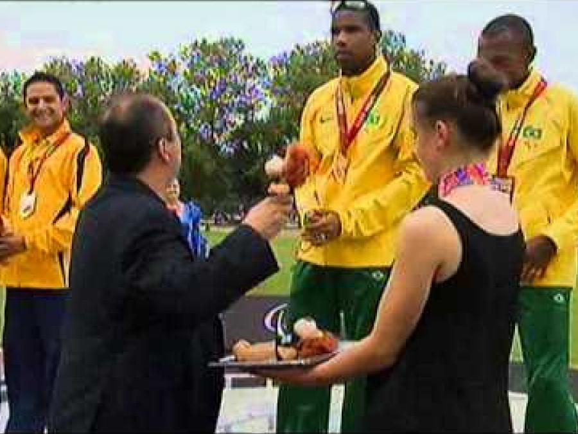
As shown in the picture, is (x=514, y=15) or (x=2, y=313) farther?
(x=2, y=313)

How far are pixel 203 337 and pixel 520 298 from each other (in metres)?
1.17

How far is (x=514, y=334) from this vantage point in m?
1.99

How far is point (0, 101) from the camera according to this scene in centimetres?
361

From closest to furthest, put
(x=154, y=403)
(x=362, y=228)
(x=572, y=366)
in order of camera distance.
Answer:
(x=154, y=403) → (x=362, y=228) → (x=572, y=366)

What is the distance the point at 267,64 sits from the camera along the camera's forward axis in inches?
130

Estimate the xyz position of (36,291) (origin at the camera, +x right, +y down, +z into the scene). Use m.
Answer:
(-0.74, 0.22, 3.31)

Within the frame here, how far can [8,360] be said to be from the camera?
11.1ft

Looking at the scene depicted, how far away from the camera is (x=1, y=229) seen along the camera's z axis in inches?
124

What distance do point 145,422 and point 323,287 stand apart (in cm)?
109

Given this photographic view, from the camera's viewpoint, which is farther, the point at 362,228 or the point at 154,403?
the point at 362,228

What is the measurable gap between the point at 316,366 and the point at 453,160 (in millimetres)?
413

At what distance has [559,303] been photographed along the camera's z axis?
2.84 metres

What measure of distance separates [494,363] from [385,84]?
117 centimetres

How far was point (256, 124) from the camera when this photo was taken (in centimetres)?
345

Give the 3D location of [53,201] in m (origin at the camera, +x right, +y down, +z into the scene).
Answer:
(-0.68, -0.04, 3.26)

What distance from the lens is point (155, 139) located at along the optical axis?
187 cm

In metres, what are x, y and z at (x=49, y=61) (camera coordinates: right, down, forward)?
(-0.73, -0.47, 3.44)

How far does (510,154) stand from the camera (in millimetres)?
2830

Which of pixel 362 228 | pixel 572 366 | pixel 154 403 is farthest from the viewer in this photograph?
pixel 572 366

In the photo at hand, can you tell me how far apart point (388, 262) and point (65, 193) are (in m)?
1.02

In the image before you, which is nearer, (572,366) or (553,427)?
(553,427)

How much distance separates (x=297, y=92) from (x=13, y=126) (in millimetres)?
960
